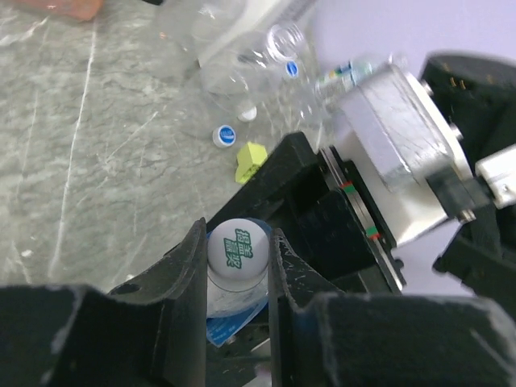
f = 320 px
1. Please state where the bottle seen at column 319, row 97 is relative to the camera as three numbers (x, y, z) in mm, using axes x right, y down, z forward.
(98, -154, 492)
